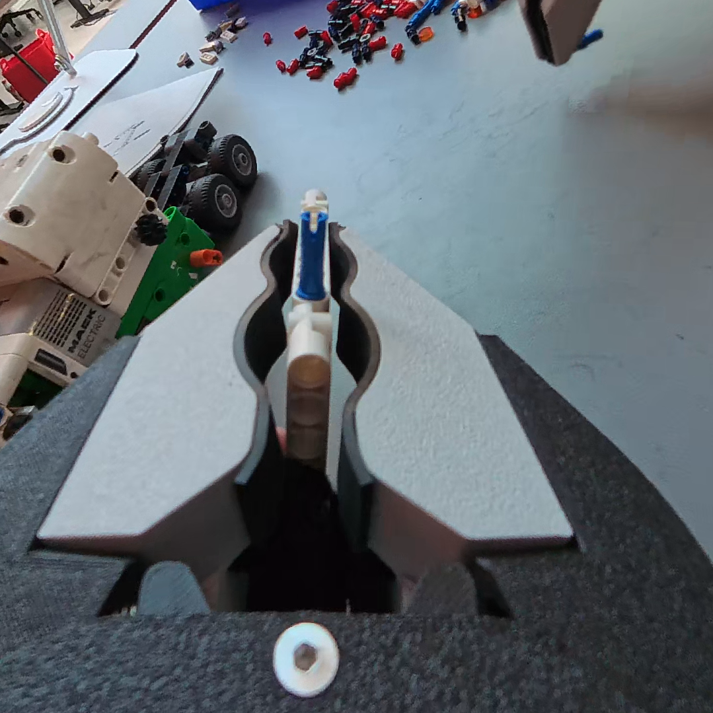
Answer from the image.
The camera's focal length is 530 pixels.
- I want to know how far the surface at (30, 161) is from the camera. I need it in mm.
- 189 millimeters
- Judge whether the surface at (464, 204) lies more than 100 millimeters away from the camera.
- yep
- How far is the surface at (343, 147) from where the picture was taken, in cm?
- 27.5 centimeters
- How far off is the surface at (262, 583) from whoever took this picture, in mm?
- 94 millimeters
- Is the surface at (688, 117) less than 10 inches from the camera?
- yep
